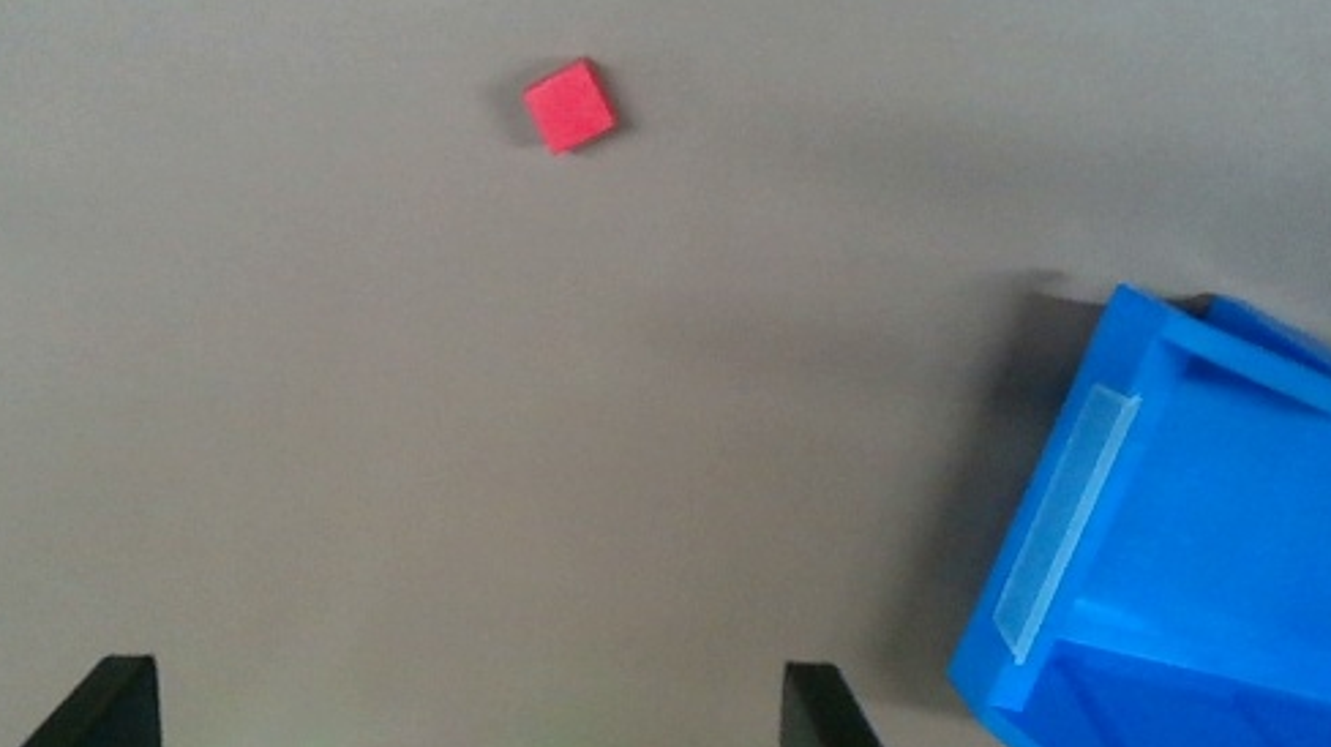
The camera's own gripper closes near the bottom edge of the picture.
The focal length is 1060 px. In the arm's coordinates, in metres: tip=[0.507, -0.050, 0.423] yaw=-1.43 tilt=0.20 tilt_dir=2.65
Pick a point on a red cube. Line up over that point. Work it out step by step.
Red cube: pixel (571, 107)
Where the gripper would land: (611, 254)
Offset right in the picture ≈ -0.018 m
Offset up in the picture ≈ 0.079 m
Picture right, in the arm's axes = (cos(yaw), sin(yaw)) = (cos(-1.43), sin(-1.43)) = (0.140, -0.990)
Picture up, in the arm's axes = (-sin(yaw), cos(yaw)) = (0.990, 0.140)
Move = offset right × picture right + offset up × picture up = -0.018 × (0.140, -0.990) + 0.079 × (0.990, 0.140) = (0.076, 0.029) m
New position = tip + move = (0.507, -0.050) + (0.076, 0.029) = (0.583, -0.021) m
Distance to move = √(0.076² + 0.029²) = 0.081 m
Lined up before moving (within 0.02 m)? 0.081 ≥ 0.02, so no
